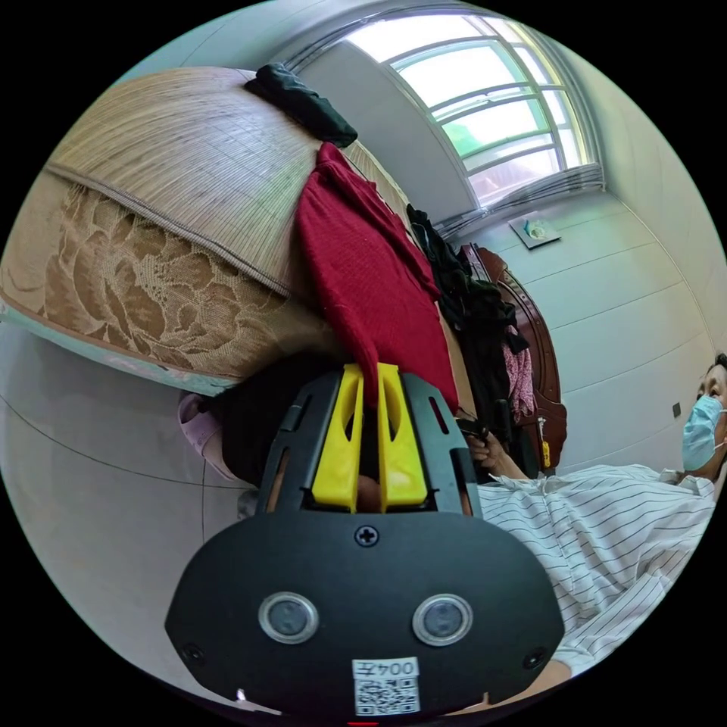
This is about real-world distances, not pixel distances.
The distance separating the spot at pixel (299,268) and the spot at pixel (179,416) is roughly 65.5 cm.
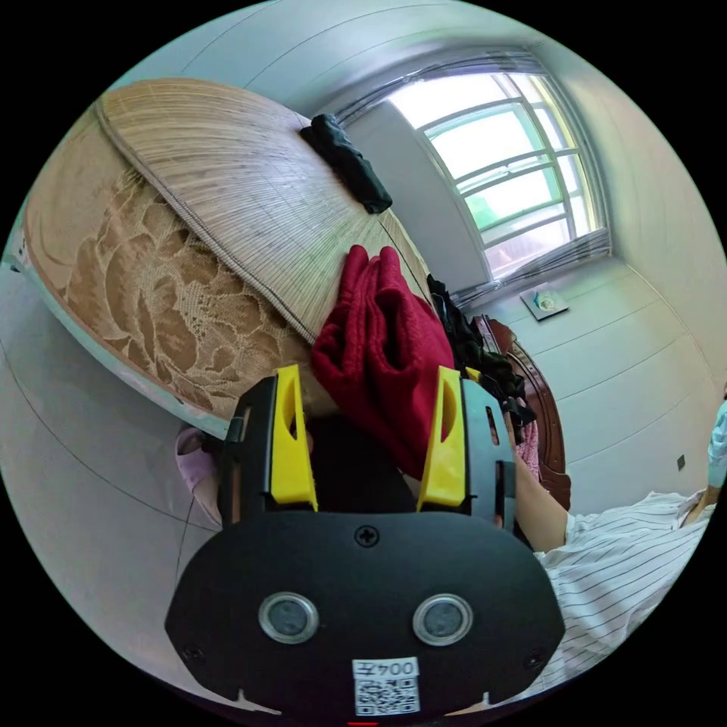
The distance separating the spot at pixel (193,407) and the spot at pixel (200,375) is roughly 9.3 cm.
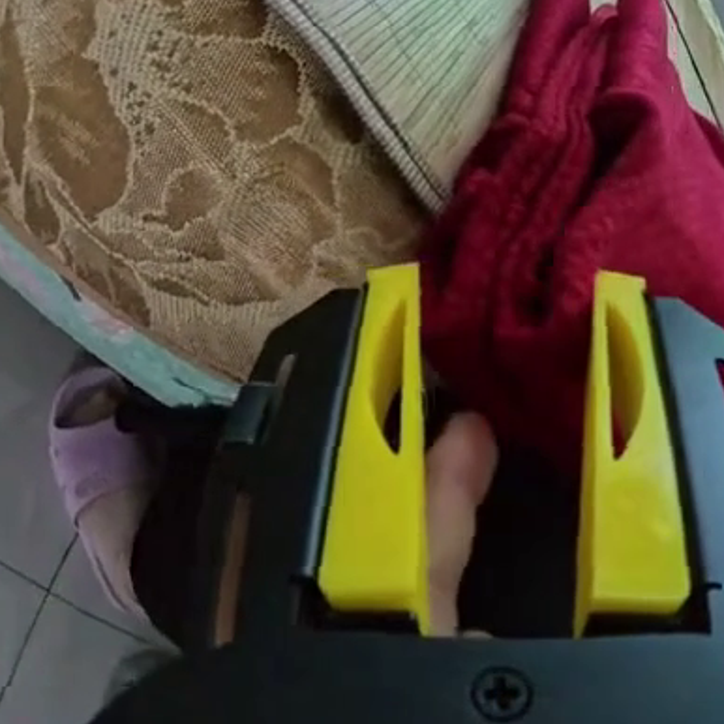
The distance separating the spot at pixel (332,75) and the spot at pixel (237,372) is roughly 18.6 cm.
